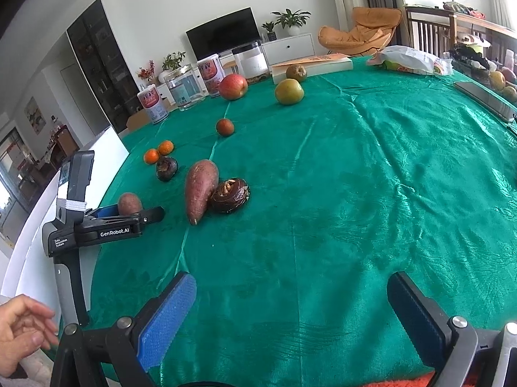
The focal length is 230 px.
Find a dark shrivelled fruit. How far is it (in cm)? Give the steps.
Pixel: (230, 195)
Edge pixels: (209, 205), (248, 187)
Size in the image = √((248 − 209)² + (205 − 187)²) = 43 px
Actual size ≈ 4.7 cm
Distance from the camera = focal length × actual size / size in the image = 230 × 4.7 / 43 = 25.1 cm
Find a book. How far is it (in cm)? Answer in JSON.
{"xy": [313, 64], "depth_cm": 47.9}
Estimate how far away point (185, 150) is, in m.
0.378
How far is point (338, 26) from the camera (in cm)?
212.9
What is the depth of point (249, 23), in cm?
208.6
